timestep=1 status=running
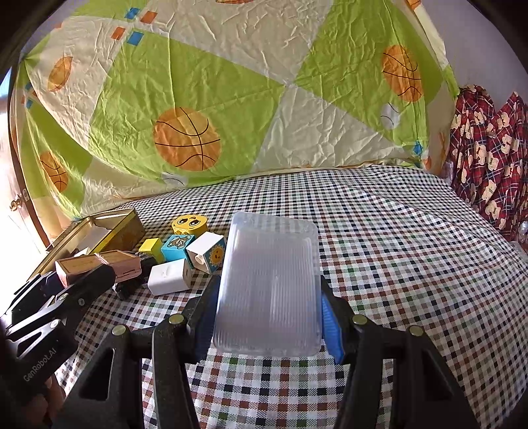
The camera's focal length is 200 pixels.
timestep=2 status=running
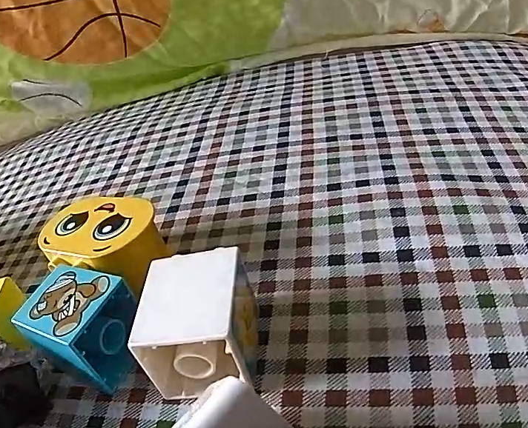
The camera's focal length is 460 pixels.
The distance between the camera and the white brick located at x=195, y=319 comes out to 12.6 cm.
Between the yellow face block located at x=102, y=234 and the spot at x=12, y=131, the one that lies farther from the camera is the spot at x=12, y=131.
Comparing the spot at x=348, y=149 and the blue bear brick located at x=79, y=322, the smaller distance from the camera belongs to the blue bear brick located at x=79, y=322.
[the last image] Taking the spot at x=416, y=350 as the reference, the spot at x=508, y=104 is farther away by 11.1 cm.
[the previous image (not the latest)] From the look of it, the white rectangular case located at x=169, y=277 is 20.0 cm from the camera.
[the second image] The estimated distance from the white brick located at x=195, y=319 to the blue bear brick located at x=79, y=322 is 4.2 cm.
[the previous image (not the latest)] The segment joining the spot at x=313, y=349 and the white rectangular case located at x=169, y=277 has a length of 17.3 cm.
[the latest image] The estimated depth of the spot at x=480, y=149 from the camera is 21.7 cm.
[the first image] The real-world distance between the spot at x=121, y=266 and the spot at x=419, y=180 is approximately 52.3 cm.
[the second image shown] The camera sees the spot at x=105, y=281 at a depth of 15.0 cm.
